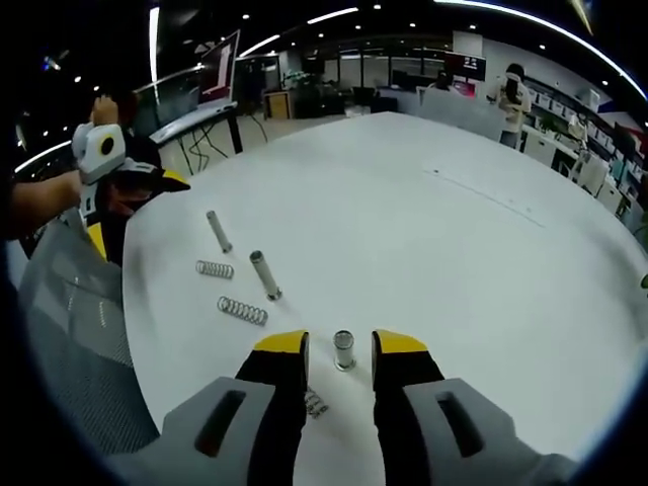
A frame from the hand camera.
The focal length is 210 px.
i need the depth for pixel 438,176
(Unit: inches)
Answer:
About 15.2 in.
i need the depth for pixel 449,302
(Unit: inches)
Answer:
About 7.2 in.
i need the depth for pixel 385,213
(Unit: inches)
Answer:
About 11.7 in.
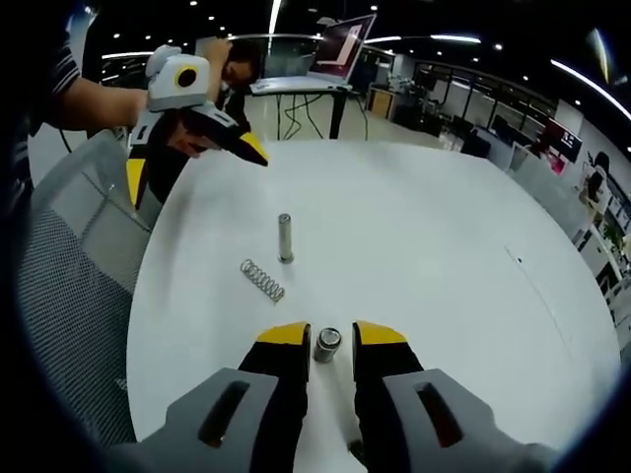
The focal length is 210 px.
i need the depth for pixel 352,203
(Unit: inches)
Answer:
About 12.5 in.
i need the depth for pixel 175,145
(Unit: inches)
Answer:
About 8.5 in.
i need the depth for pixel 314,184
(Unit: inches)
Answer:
About 13.7 in.
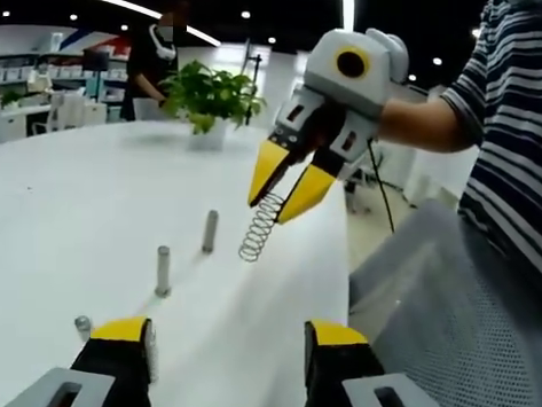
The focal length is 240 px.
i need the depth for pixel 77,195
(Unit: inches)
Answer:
About 13.4 in.
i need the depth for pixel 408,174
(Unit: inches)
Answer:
About 174.0 in.
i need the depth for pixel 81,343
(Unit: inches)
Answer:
About 5.2 in.
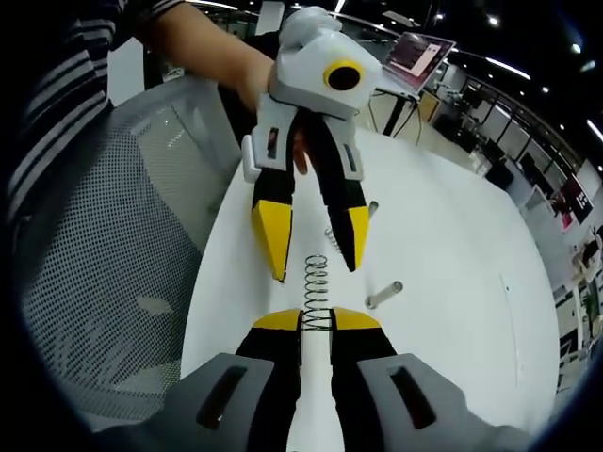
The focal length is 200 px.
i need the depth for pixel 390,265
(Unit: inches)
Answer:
About 10.0 in.
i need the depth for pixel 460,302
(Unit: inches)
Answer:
About 9.1 in.
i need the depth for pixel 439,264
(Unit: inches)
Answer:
About 10.7 in.
